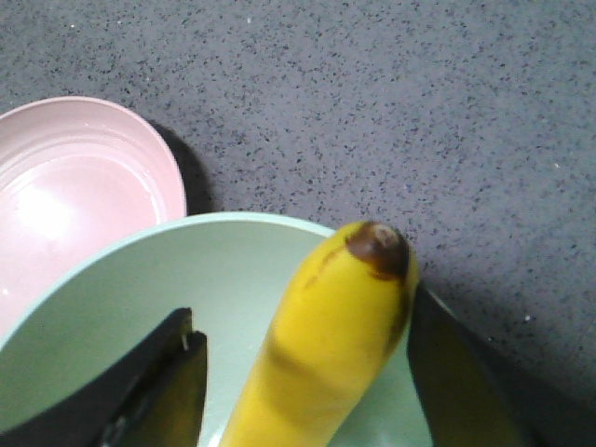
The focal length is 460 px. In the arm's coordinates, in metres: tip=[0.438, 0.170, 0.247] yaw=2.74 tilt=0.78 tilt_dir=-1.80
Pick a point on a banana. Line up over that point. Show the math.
Banana: at (342, 314)
Going straight down, the gripper lands at: (308, 339)
Offset right in the picture ≈ 0.010 m
Offset up in the picture ≈ 0.005 m
Picture right, in the arm's axes = (cos(yaw), sin(yaw)) = (cos(2.74), sin(2.74)) = (-0.920, 0.391)
Picture up, in the arm's axes = (-sin(yaw), cos(yaw)) = (-0.391, -0.920)
Move = offset right × picture right + offset up × picture up = 0.010 × (-0.920, 0.391) + 0.005 × (-0.391, -0.920) = (-0.011, -0.001) m
Target = tip + move = (0.438, 0.170) + (-0.011, -0.001) = (0.427, 0.169) m
Length of the move = √((-0.011)² + (-0.001)²) = 0.011 m
Lined up already (within 0.02 m)? 0.011 < 0.02, so yes
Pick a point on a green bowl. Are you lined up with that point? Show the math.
Green bowl: at (220, 264)
Going straight down, the gripper lands at: (308, 339)
Offset right in the picture ≈ -0.047 m
Offset up in the picture ≈ 0.041 m
Picture right, in the arm's axes = (cos(yaw), sin(yaw)) = (cos(2.74), sin(2.74)) = (-0.920, 0.391)
Picture up, in the arm's axes = (-sin(yaw), cos(yaw)) = (-0.391, -0.920)
Move = offset right × picture right + offset up × picture up = -0.047 × (-0.920, 0.391) + 0.041 × (-0.391, -0.920) = (0.027, -0.056) m
Target = tip + move = (0.438, 0.170) + (0.027, -0.056) = (0.465, 0.114) m
Length of the move = √(0.027² + (-0.056)²) = 0.062 m
Lined up (within 0.02 m)? 0.062 ≥ 0.02, so no
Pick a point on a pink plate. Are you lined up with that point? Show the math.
Pink plate: at (89, 174)
Going straight down, the gripper lands at: (308, 339)
Offset right in the picture ≈ -0.160 m
Offset up in the picture ≈ 0.128 m
Picture right, in the arm's axes = (cos(yaw), sin(yaw)) = (cos(2.74), sin(2.74)) = (-0.920, 0.391)
Picture up, in the arm's axes = (-sin(yaw), cos(yaw)) = (-0.391, -0.920)
Move = offset right × picture right + offset up × picture up = -0.160 × (-0.920, 0.391) + 0.128 × (-0.391, -0.920) = (0.097, -0.180) m
Target = tip + move = (0.438, 0.170) + (0.097, -0.180) = (0.535, -0.010) m
Length of the move = √(0.097² + (-0.180)²) = 0.204 m
Lined up (within 0.02 m)? 0.204 ≥ 0.02, so no
